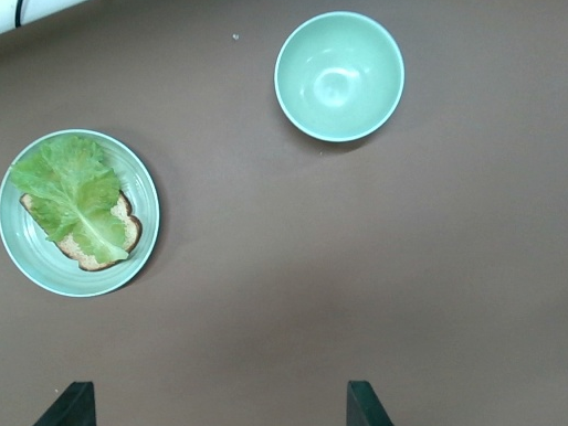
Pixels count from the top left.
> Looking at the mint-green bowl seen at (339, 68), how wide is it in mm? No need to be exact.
135
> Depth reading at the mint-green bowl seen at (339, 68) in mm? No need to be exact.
481
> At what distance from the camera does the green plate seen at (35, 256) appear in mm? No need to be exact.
525
